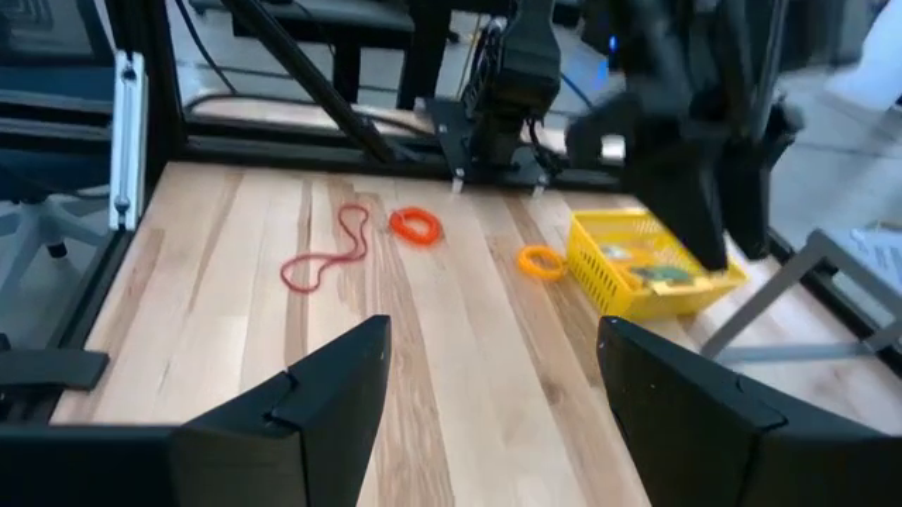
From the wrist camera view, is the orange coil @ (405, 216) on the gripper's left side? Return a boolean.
true
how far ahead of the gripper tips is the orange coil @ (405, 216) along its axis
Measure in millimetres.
369 mm
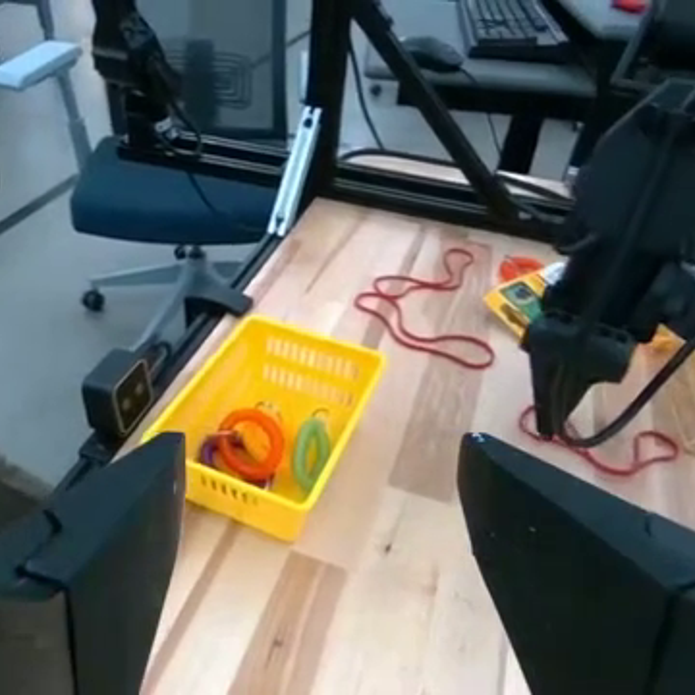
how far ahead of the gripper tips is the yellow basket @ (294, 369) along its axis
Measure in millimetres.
352 mm
